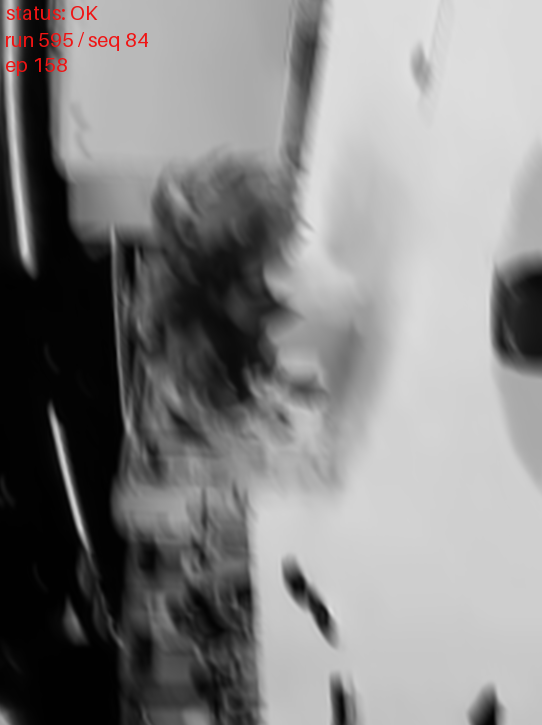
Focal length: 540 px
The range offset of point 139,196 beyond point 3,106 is 1.66 m.
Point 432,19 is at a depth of 0.45 m.
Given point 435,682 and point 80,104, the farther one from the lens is point 80,104.
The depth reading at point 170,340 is 0.64 m.
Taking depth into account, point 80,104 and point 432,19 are 1.04 m apart.
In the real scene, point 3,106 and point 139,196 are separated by 1.82 m, point to point.
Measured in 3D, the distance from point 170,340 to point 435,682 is 0.47 m.
